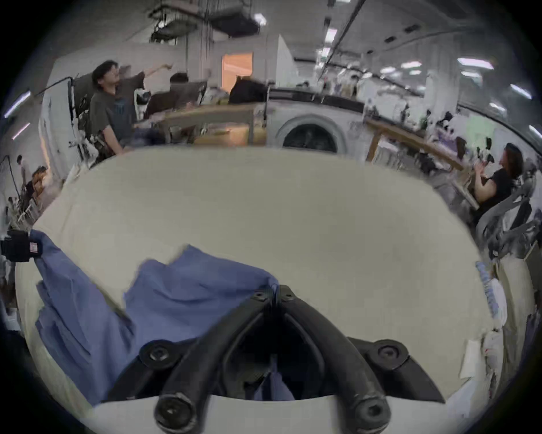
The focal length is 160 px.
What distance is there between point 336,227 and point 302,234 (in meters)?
0.08

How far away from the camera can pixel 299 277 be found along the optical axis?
22.7 cm

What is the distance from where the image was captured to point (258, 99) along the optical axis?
78.9 centimetres

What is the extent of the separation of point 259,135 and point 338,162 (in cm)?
63.9

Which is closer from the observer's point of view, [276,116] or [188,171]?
[188,171]

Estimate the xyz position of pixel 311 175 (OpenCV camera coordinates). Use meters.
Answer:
(0.123, -0.125, 0.478)

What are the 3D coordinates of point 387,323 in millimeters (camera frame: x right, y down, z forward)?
(166, 154, 162)

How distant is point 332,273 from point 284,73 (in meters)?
6.93

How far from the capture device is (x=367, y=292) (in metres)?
0.20

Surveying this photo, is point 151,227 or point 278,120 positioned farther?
point 278,120

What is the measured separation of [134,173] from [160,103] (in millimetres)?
650

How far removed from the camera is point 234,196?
14.75 inches

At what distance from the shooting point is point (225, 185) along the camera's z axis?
1.354ft

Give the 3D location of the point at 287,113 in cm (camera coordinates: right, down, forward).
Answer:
(9.3, -60.0, 82.7)

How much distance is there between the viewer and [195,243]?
0.26 m

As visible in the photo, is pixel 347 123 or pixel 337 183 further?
pixel 347 123

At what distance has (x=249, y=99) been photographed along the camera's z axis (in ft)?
2.53

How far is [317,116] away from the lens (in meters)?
0.80

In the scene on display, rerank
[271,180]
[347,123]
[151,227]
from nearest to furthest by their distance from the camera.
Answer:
[151,227] → [271,180] → [347,123]

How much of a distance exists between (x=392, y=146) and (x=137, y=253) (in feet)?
7.94

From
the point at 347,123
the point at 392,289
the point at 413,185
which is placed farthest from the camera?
the point at 347,123

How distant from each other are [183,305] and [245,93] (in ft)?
3.23

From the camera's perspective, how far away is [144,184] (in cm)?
41.6
